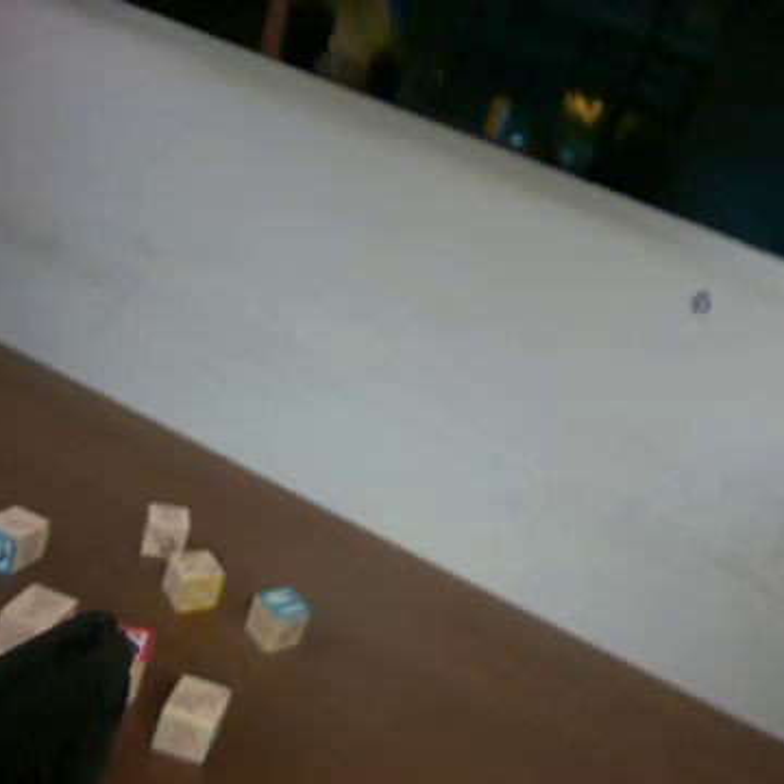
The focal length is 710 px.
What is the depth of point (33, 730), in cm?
7.5
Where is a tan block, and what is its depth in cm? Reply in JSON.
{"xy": [197, 706], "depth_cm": 39.7}
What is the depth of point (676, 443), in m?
0.624
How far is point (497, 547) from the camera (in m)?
0.687
